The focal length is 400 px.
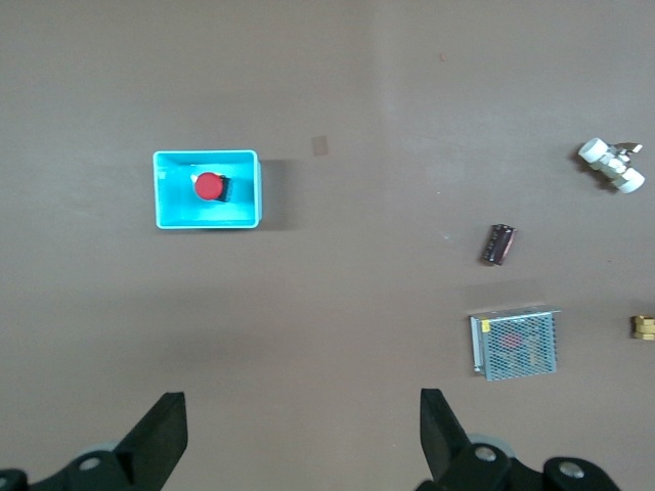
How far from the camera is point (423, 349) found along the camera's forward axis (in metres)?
0.651

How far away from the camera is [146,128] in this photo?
2.012 ft

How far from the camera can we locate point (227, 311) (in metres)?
0.643

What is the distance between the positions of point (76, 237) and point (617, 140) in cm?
87.1

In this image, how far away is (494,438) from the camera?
2.188 ft

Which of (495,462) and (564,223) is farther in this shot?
(564,223)

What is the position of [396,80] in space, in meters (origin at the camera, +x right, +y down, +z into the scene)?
(0.101, -0.261, 0.607)

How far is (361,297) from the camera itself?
2.106 ft

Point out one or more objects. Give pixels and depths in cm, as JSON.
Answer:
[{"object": "cyan box", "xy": [163, 192], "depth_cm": 56.8}, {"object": "red button", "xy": [209, 186], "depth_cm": 54.5}]

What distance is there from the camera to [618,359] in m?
0.654

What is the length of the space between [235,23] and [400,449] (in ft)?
2.413

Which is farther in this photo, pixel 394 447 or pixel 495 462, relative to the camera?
pixel 394 447

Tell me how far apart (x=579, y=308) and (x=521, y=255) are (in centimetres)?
13.4

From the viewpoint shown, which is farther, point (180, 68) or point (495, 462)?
point (180, 68)

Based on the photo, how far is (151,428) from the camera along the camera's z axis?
0.122 metres

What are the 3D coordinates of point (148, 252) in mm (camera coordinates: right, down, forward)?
(-291, 4, 632)

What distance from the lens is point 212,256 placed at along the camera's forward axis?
634mm

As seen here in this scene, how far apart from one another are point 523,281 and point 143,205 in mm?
621
